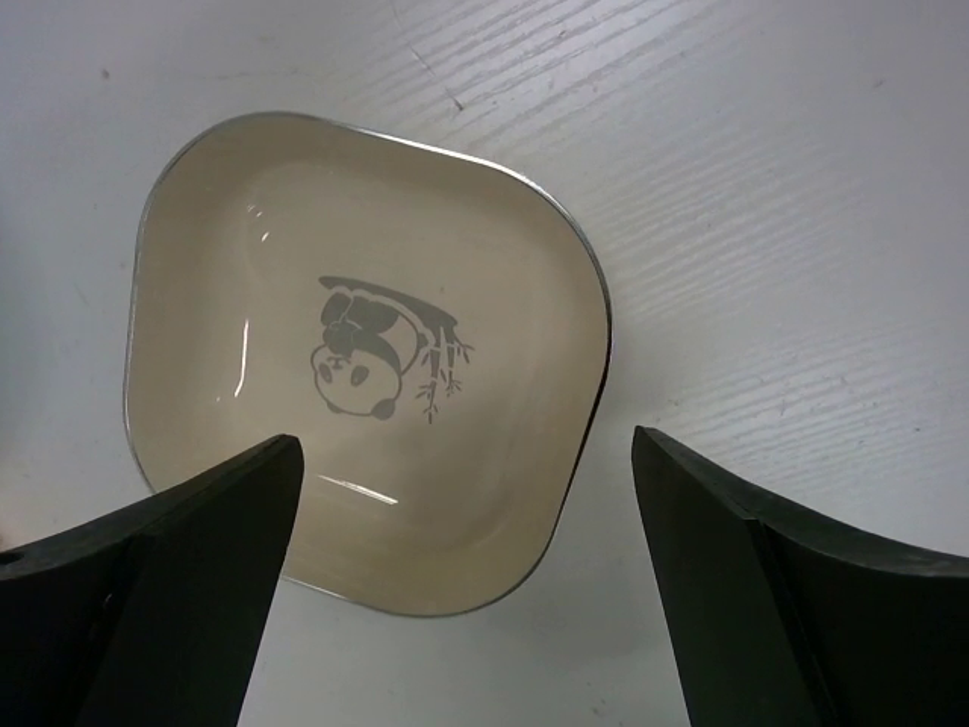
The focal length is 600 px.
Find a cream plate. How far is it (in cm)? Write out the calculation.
Position in the image: (382, 299)
Endpoints: (134, 300), (587, 430)
Apparent size = √((587 − 134)² + (430 − 300)²) = 471 px
True size ≈ 15.3 cm
Distance = focal length × true size ÷ apparent size = 600 × 15.3 ÷ 471 = 19.5 cm
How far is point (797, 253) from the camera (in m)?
0.181
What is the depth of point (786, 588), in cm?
7.3
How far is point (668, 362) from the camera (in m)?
0.195
